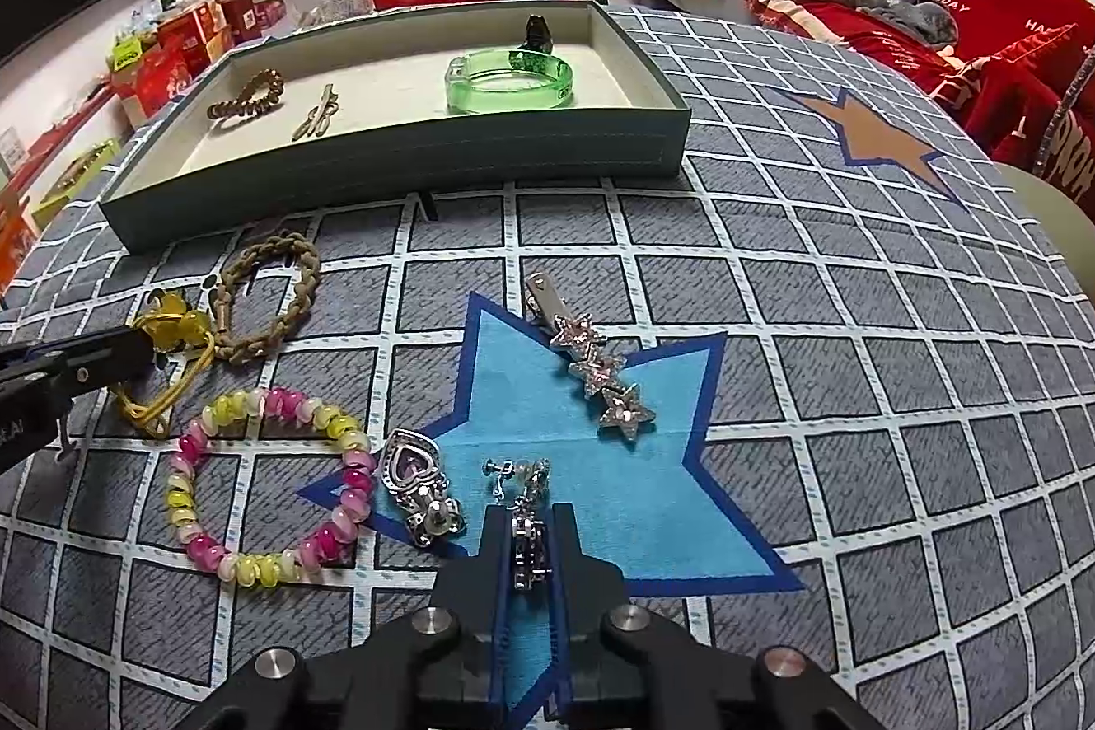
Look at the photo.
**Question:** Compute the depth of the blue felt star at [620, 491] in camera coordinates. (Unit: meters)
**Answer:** About 0.13m.

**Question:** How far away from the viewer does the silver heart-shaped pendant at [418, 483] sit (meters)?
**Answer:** 0.13m or so.

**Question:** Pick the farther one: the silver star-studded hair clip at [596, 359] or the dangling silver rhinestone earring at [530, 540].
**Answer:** Farther: the silver star-studded hair clip

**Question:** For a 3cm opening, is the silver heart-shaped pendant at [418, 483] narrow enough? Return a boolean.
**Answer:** true

